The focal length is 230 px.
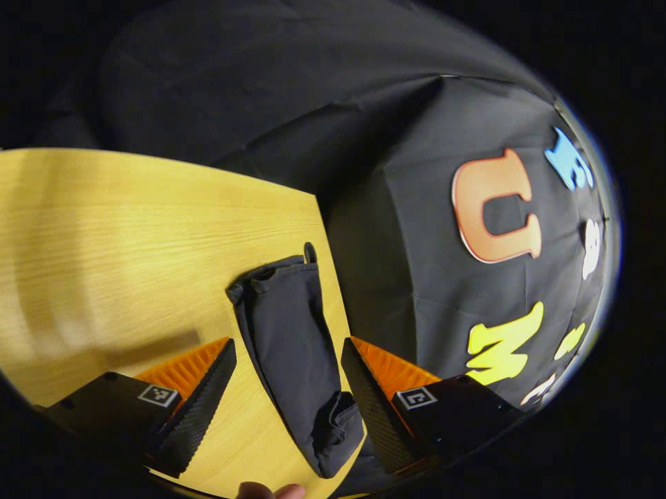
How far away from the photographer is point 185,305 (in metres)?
0.155

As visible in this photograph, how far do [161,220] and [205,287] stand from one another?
8.4cm

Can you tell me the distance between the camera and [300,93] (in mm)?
395

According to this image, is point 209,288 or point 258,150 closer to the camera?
point 209,288

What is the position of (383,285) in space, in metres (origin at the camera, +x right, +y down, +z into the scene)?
(0.123, 0.098, 0.519)

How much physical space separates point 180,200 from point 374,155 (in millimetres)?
437

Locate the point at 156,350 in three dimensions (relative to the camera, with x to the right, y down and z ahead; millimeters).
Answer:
(-130, 89, 112)

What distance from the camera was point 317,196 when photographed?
0.545 m

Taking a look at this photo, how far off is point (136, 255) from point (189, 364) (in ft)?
0.342

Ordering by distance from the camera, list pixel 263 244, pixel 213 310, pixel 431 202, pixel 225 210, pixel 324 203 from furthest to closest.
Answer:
pixel 324 203 → pixel 431 202 → pixel 263 244 → pixel 225 210 → pixel 213 310

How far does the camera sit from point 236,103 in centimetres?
37.8

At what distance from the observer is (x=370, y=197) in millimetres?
493

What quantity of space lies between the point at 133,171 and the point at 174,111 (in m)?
0.423

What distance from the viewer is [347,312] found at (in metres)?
0.560

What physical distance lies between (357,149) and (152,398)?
0.576m

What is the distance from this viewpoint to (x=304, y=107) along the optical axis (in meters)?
0.438

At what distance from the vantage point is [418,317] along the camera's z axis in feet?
1.650

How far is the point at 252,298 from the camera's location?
0.729ft

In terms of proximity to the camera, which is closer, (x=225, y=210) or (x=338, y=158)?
(x=225, y=210)

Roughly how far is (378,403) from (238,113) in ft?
2.001

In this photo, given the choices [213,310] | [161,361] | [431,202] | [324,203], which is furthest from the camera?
[324,203]

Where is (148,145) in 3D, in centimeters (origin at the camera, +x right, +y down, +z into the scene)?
(-47.8, -33.3, 37.7)
